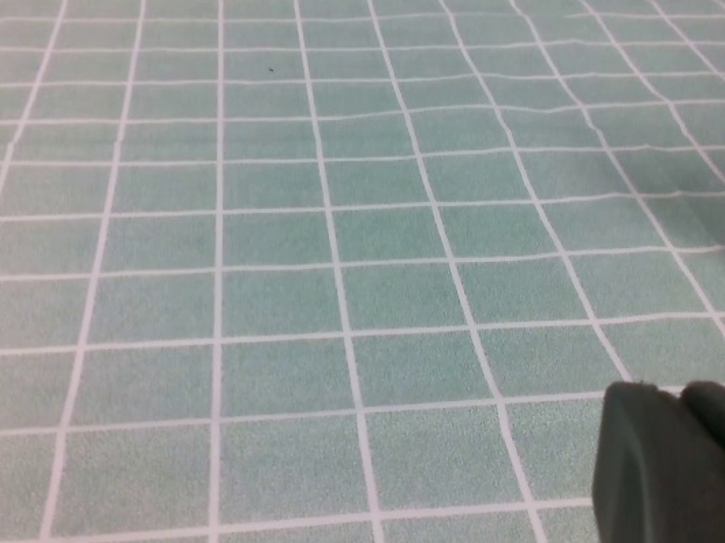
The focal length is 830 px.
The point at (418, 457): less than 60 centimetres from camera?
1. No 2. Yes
2.
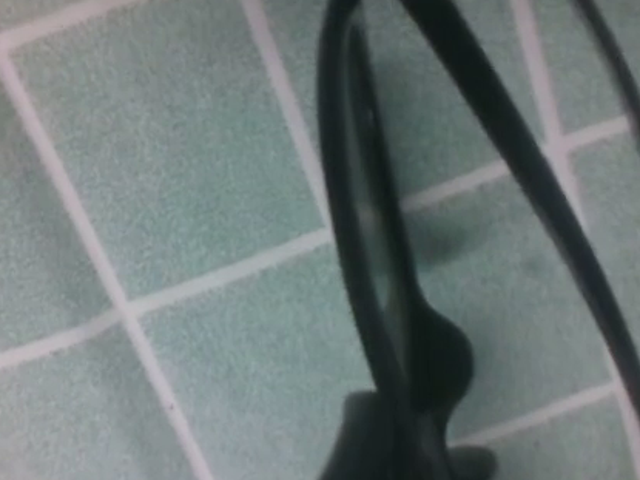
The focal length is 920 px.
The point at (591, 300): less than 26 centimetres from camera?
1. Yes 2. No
1.
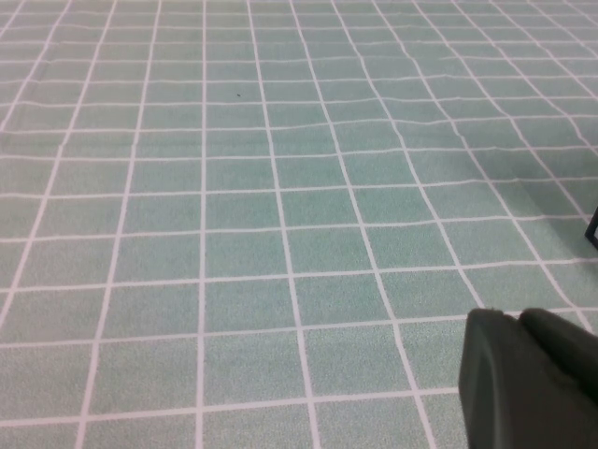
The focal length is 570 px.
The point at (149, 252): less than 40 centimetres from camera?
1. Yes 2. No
1.
